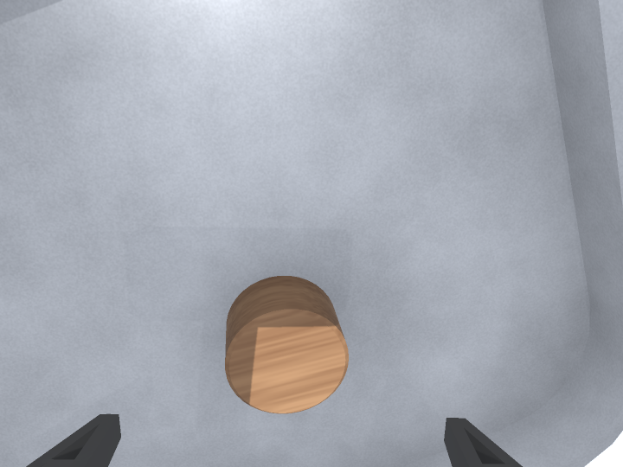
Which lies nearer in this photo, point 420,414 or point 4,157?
point 4,157

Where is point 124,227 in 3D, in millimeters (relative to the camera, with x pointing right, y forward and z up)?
(-56, 158, 2)

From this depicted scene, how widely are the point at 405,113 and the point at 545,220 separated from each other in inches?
2.47

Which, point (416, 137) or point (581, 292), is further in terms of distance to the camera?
point (581, 292)

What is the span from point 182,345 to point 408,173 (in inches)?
3.67

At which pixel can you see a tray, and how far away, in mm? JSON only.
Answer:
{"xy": [326, 183], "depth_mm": 162}

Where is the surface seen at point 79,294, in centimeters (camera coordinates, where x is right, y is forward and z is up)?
(-7.2, 16.4, -1.9)

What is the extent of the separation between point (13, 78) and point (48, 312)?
0.071m

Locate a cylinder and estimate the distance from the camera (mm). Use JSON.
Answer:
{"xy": [284, 346], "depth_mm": 153}

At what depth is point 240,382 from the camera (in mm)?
155

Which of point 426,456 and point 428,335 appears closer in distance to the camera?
point 428,335

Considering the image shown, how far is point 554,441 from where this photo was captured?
194mm

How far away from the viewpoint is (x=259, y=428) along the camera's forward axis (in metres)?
0.192

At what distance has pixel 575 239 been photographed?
0.594 feet

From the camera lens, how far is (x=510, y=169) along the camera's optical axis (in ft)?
0.552

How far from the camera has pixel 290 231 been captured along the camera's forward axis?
166mm

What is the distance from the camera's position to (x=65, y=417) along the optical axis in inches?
7.08

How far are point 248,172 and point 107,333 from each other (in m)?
0.070

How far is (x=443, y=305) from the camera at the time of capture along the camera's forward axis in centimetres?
18.4
